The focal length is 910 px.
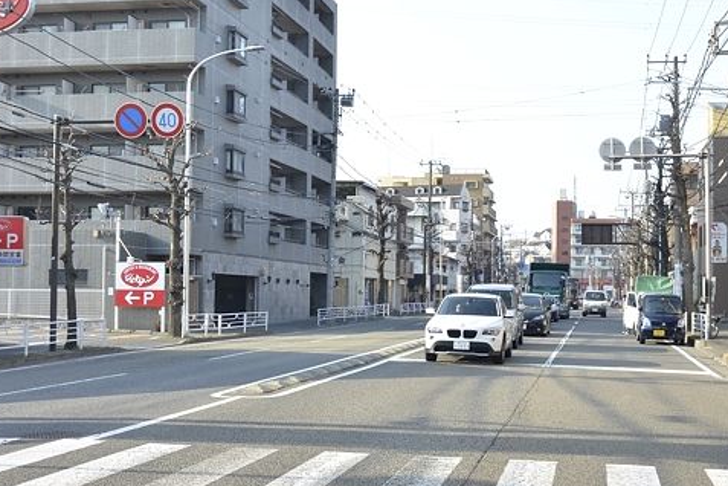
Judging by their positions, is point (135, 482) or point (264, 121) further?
point (264, 121)

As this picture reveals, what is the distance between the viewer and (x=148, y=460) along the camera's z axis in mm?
9029

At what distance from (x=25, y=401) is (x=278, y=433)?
19.3ft

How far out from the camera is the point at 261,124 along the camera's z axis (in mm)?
55466

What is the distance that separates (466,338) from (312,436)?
36.9 feet

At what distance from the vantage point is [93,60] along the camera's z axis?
155ft

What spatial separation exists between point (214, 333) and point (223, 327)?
2.03m

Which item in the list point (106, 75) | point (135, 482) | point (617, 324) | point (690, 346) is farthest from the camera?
point (617, 324)

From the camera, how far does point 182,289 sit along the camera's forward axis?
122ft

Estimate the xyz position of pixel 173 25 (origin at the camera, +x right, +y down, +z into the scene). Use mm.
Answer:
(-10055, -11514, 48927)

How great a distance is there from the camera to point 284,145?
59117 mm

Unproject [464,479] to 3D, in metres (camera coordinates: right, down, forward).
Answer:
(0.92, 2.15, 8.21)

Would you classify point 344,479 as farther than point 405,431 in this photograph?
No

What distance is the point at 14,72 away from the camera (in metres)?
49.0

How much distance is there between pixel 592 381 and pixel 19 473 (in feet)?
40.6

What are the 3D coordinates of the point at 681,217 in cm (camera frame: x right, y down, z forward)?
(1383, -110, 3872)

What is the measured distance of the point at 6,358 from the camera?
24.6 metres

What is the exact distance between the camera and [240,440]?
10.3 metres

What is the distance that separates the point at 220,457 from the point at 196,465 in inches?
17.8

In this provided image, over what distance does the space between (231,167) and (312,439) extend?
135ft

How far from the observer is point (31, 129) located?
4857 centimetres

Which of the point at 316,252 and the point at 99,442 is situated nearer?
the point at 99,442

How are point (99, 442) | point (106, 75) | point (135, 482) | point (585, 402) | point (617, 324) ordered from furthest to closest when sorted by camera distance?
point (617, 324), point (106, 75), point (585, 402), point (99, 442), point (135, 482)
